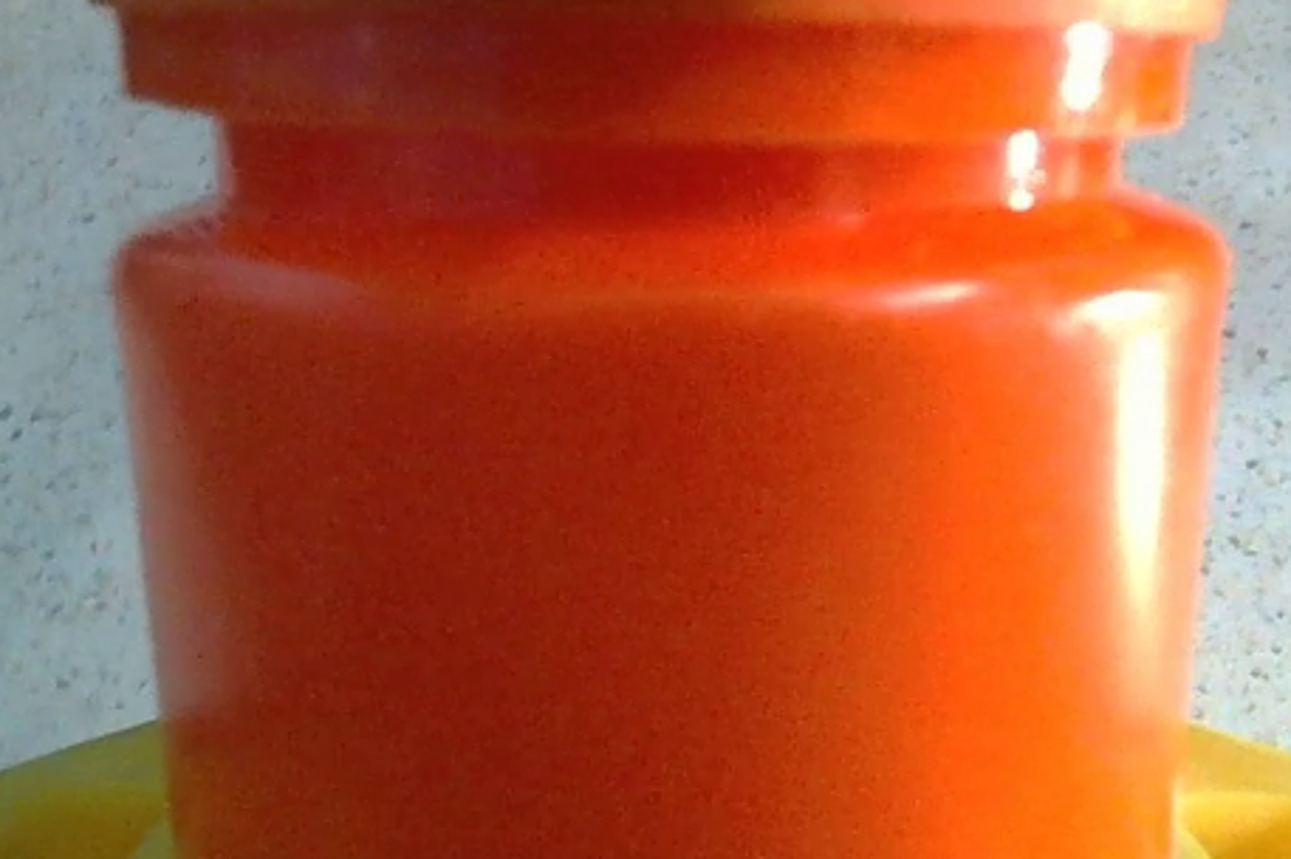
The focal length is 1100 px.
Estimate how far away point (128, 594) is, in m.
0.251
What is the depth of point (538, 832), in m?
0.047
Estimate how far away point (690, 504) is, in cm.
4.3
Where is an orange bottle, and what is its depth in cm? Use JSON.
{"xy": [670, 391], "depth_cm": 4.3}
